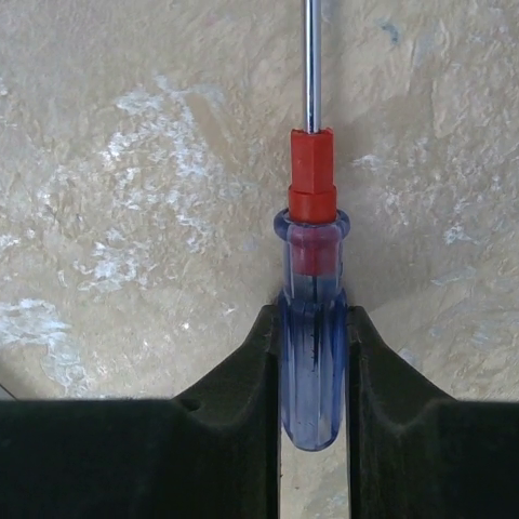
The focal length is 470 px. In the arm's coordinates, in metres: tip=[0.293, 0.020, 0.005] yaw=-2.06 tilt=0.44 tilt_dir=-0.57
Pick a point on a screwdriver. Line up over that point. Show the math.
Screwdriver: pixel (313, 260)
Going straight down, the gripper lands at: (316, 315)
Error right in the picture ≈ -0.001 m
Error up in the picture ≈ 0.025 m
Picture right, in the arm's axes = (cos(yaw), sin(yaw)) = (cos(-2.06), sin(-2.06)) = (-0.470, -0.883)
Picture up, in the arm's axes = (-sin(yaw), cos(yaw)) = (0.883, -0.470)
Move = error right × picture right + error up × picture up = -0.001 × (-0.470, -0.883) + 0.025 × (0.883, -0.470) = (0.023, -0.011) m
Target = tip + move = (0.293, 0.020) + (0.023, -0.011) = (0.316, 0.009) m
Distance to move = √(0.023² + (-0.011)²) = 0.025 m
Lined up to begin with (within 0.02 m)? 0.025 ≥ 0.02, so no
